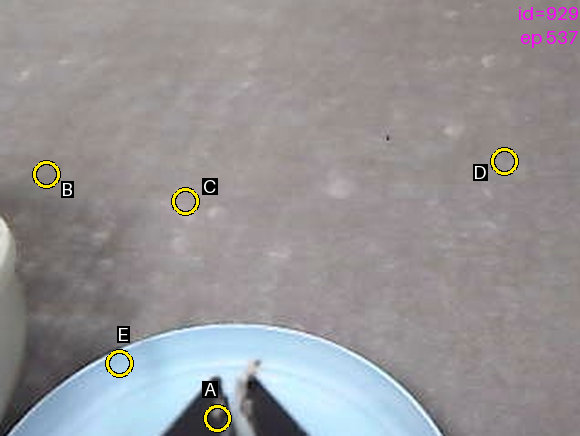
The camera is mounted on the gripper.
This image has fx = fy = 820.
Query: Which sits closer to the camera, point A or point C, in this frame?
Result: point A
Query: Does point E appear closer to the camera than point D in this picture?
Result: yep
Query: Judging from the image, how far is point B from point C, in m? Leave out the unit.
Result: 0.103
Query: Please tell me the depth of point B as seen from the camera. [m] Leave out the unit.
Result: 0.529
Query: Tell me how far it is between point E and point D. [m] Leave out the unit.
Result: 0.255
